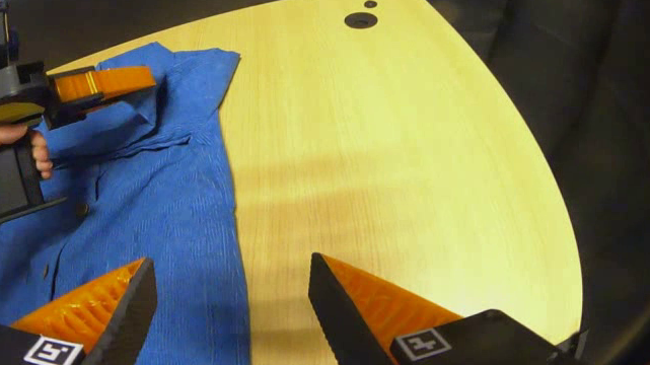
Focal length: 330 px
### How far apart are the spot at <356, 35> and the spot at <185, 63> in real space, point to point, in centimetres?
27 centimetres

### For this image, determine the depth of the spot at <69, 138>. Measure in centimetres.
36 centimetres

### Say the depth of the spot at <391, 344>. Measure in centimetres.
9 centimetres

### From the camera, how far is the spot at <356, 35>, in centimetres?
45 centimetres

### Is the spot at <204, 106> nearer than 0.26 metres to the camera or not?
no

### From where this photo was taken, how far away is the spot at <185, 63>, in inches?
17 inches

